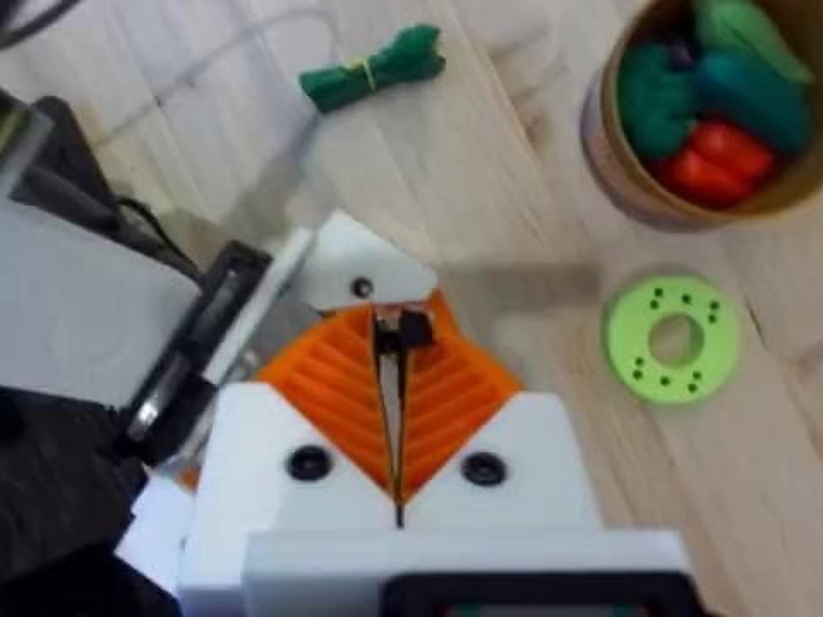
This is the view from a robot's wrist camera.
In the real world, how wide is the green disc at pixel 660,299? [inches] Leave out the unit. 3.5
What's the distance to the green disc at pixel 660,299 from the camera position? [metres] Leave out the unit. 0.425
